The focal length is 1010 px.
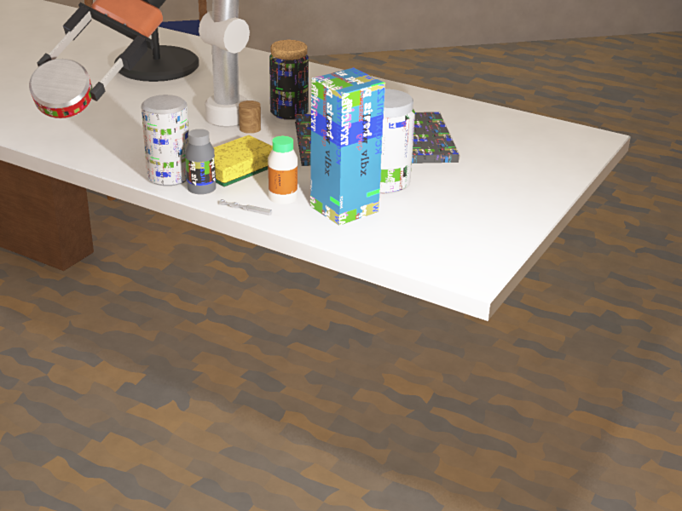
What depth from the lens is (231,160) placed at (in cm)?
151.5

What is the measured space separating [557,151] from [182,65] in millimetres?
719

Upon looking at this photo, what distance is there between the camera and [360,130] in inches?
53.33

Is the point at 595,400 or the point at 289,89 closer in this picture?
the point at 289,89

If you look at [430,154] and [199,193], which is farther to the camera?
[430,154]

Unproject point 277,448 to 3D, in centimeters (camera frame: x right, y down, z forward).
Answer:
(-14.6, 44.4, 231.3)

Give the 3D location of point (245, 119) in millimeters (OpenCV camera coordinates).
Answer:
(-158, -224, 1660)

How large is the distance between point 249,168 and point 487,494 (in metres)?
1.048

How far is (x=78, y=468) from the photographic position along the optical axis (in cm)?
224.1

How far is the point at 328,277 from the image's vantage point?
2.949 meters

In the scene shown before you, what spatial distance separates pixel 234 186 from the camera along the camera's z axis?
1504 millimetres

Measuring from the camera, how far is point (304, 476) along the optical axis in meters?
2.236

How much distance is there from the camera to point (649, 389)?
253.1cm

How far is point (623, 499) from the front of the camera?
219.8cm

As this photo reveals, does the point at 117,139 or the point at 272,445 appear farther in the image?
the point at 272,445

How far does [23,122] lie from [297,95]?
462 millimetres

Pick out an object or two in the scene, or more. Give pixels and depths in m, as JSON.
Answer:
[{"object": "cylinder", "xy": [250, 117], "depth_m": 1.656}, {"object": "bottle", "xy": [282, 171], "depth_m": 1.434}, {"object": "can", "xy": [60, 88], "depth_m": 1.424}]

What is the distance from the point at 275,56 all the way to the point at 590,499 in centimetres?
120.2
